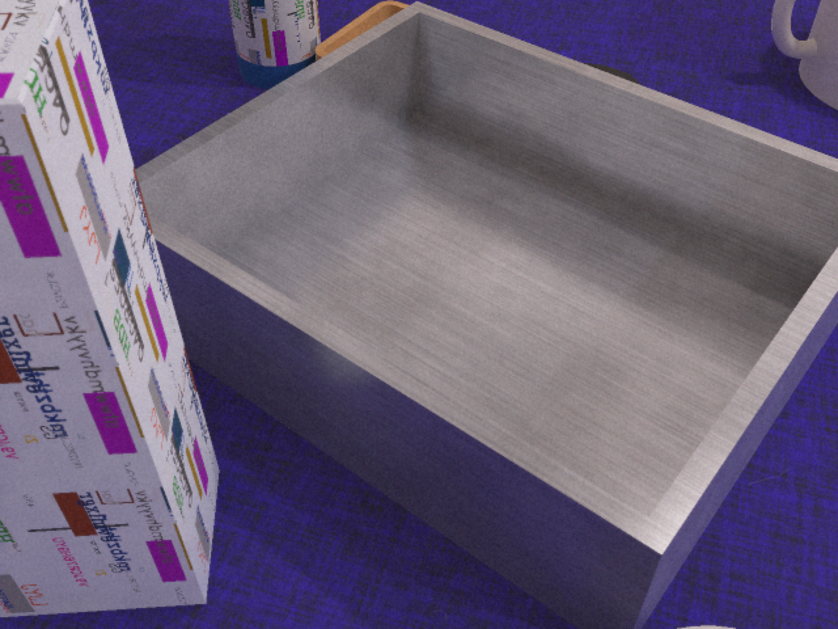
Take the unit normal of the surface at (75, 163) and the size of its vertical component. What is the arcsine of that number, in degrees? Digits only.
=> 0
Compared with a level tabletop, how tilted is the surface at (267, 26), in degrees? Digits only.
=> 90
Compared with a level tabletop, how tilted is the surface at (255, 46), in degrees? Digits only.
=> 90
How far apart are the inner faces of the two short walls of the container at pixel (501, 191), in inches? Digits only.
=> 9.0
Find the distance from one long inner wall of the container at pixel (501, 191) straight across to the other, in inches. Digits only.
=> 7.3
